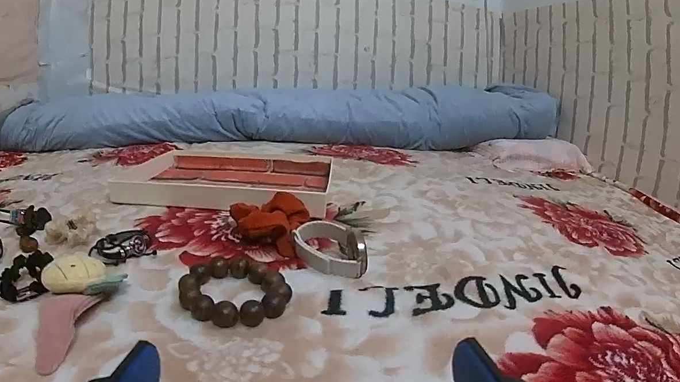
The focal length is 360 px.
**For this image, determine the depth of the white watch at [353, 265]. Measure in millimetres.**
323 mm

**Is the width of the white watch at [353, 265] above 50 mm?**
yes

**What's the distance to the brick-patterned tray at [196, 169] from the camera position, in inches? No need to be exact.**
26 in

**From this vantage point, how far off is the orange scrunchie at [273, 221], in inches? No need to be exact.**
14 in

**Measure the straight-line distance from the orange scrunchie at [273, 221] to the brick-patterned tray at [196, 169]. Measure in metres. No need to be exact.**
0.38 m

